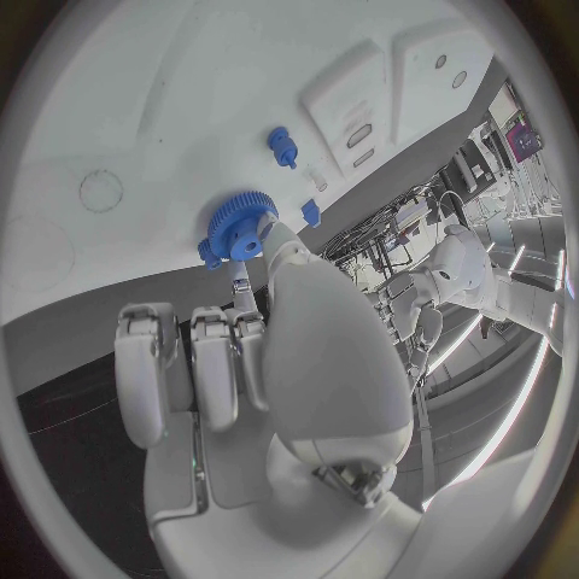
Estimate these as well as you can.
Quick one: depth of the surface at (265, 159)? Give it in cm. Answer in a sentence.
=> The surface at (265, 159) is at a depth of 10 cm.
Quick one: depth of the gear at (241, 224)? Give it in cm. Answer in a sentence.
=> The gear at (241, 224) is at a depth of 12 cm.
Quick one: depth of the surface at (163, 262)? Give it in cm. Answer in a sentence.
=> The surface at (163, 262) is at a depth of 13 cm.
Quick one: depth of the surface at (206, 286)? Give it in cm. Answer in a sentence.
=> The surface at (206, 286) is at a depth of 26 cm.
Quick one: depth of the surface at (313, 206)? Give it in cm. Answer in a sentence.
=> The surface at (313, 206) is at a depth of 18 cm.
Quick one: depth of the surface at (369, 167)? Give it in cm. Answer in a sentence.
=> The surface at (369, 167) is at a depth of 16 cm.
Depth reading at the surface at (224, 196)? Give it in cm. Answer in a sentence.
=> As far as I can tell, the surface at (224, 196) is 11 cm from the camera.
